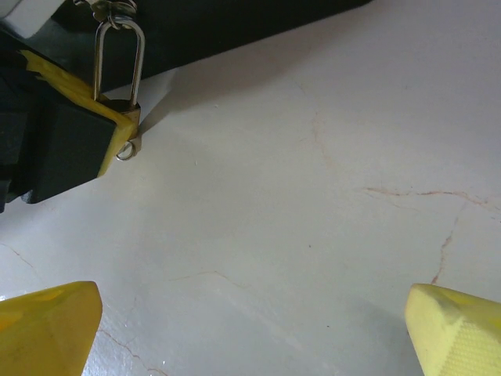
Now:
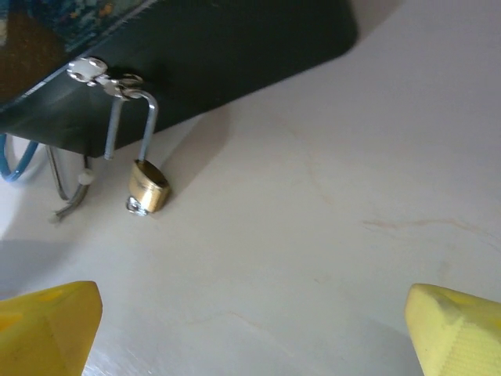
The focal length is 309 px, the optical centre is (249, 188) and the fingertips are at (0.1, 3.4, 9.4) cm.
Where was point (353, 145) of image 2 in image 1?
[365, 105]
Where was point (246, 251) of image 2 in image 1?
[238, 211]
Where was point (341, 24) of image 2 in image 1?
out of view
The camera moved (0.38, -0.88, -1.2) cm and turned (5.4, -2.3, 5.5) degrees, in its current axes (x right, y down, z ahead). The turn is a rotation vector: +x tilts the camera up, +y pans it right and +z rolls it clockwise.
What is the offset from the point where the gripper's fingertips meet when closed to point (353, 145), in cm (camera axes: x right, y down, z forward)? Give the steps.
Same point in image 1: (365, 105)
Lens distortion: small
With the camera's turn undone = (365, 105) rotated by (-5.4, 2.3, -5.5) degrees = (369, 123)
Disparity in y = 123 − 145 = -22 px
Pixels from centre = 123 − 188 = -65 px
Depth = (focal length × move down − pixels from centre × move ahead) ÷ disparity = (309 × (-0.88) − (-65) × (-1.2)) ÷ (-22) = (-271.92 − 78) ÷ (-22) = -349.92 ÷ (-22) = 15.9 cm
Right of the camera = (x − centre x) × depth ÷ focal length = (353 − 249) × 15.9 ÷ 309 = 5.4 cm
Down from the camera = (y − centre y) × depth ÷ focal length = (145 − 188) × 15.9 ÷ 309 = -2.2 cm
Offset = (right, down, depth) − fingertips = (5.4, -2.2, 15.9) − (0.1, 3.4, 9.4) = (5.3, -5.6, 6.5) cm
Is that point where the fingertips would close? no
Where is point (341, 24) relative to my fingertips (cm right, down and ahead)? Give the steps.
Same point in image 1: out of view, so can't triangulate
Estimated depth ≈ 14.8 cm
Right of the camera = (x − centre x) × depth ÷ focal length = (341 − 249) × 14.8 ÷ 309 = 4.4 cm
Down from the camera = (y − centre y) × depth ÷ focal length = (24 − 188) × 14.8 ÷ 309 = -7.9 cm
Offset = (right, down, depth) − fingertips = (4.4, -7.9, 14.8) − (0.1, 3.4, 9.4) = (4.3, -11.3, 5.4) cm
Is that point where the fingertips would close? no
